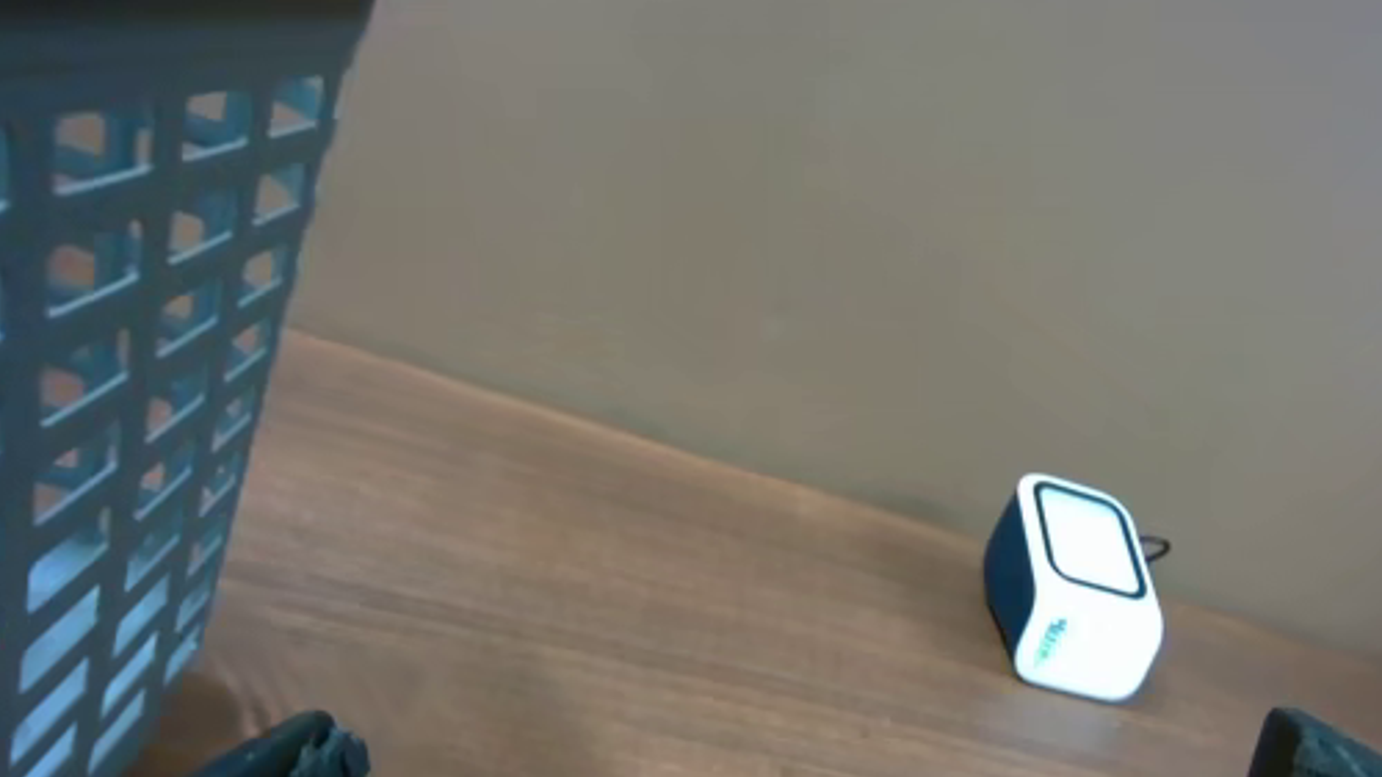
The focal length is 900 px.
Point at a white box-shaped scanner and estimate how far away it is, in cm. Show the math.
Pixel: (1068, 579)
Edges: (1035, 473), (1101, 698)
Size in pixels = sqrt((1101 - 1035)**2 + (698 - 473)**2) = 234 px
True size ~ 14.8 cm
Distance from the camera = focal length * true size / size in pixels = 900 * 14.8 / 234 = 56.9 cm
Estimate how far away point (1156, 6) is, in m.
0.553
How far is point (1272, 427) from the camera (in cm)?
67.9
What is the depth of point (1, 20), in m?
0.115
